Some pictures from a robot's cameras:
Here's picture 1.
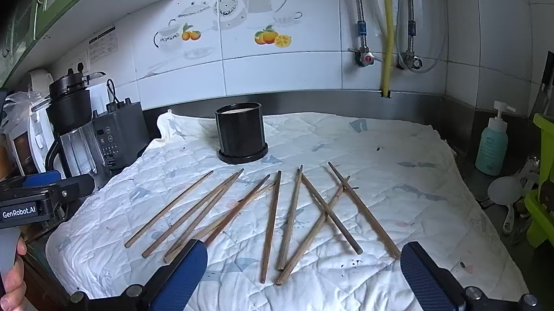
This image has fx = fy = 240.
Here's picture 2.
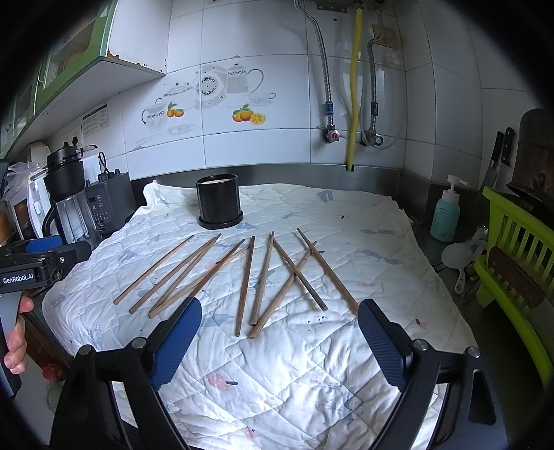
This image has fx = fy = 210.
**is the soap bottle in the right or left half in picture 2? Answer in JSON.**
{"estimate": "right"}

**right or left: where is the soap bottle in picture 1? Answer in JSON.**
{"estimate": "right"}

